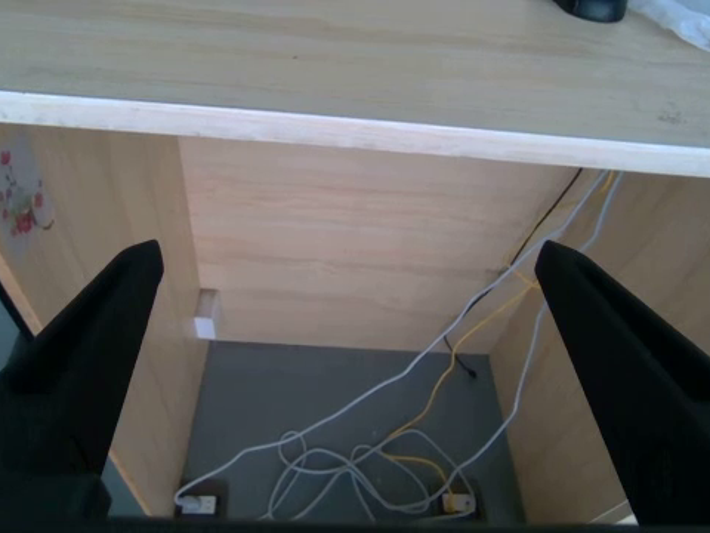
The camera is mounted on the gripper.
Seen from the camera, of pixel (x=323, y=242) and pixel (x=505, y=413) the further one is pixel (x=505, y=413).
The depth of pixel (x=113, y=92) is 259 mm.
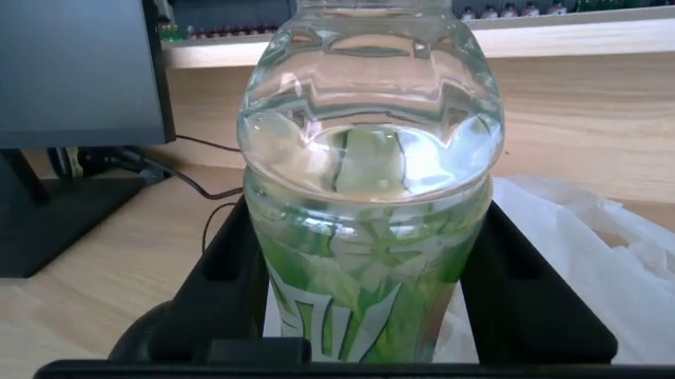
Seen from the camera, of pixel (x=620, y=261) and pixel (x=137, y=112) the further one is pixel (x=137, y=112).
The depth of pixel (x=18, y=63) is 303 mm.
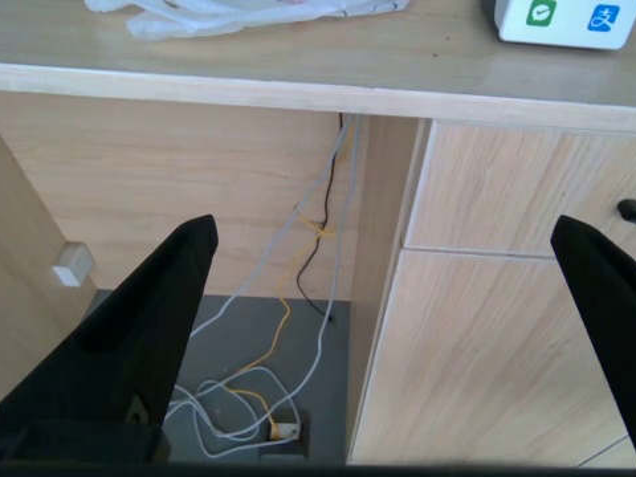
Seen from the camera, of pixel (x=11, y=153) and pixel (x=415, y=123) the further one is pixel (x=11, y=153).
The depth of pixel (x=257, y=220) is 1066 mm.
